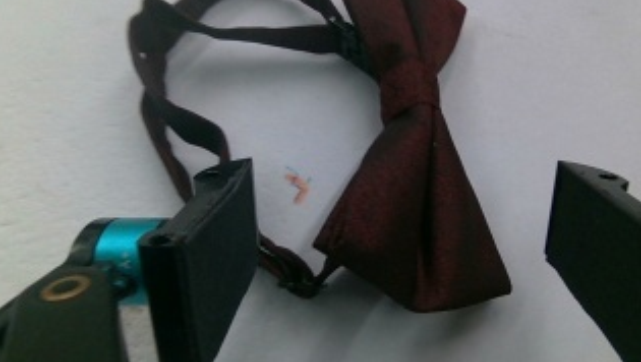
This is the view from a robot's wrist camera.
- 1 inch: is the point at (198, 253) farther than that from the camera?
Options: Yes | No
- Yes
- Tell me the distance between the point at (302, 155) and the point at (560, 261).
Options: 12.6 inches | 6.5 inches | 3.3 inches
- 3.3 inches
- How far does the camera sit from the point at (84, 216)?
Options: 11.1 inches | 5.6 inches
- 5.6 inches
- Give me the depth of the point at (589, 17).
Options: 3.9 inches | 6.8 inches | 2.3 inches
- 6.8 inches
